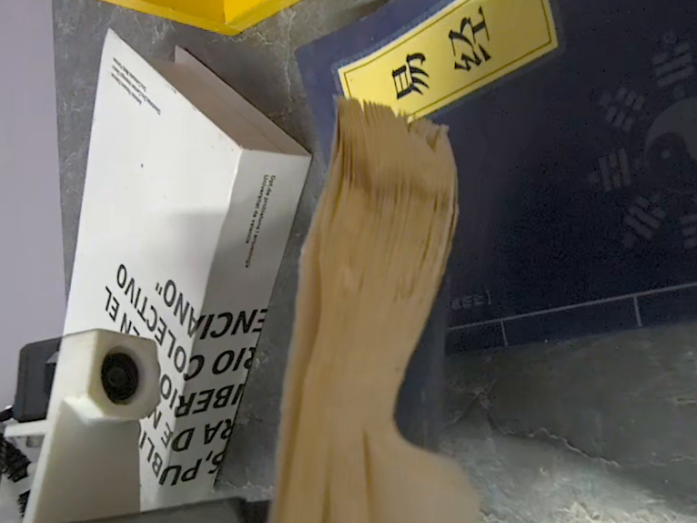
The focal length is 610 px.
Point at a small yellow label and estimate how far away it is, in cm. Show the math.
Location: (495, 32)
Opposite edges: (435, 15), (481, 87)
Size in the image = sqrt((481 - 435)^2 + (87 - 15)^2) = 85 px
Physical size: about 3.1 cm
Depth = focal length * physical size / size in the image = 610 * 3.1 / 85 = 22.2 cm
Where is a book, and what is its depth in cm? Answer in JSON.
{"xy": [641, 51], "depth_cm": 17.9}
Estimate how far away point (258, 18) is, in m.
0.33
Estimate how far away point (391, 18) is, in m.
0.24
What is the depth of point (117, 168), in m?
0.36
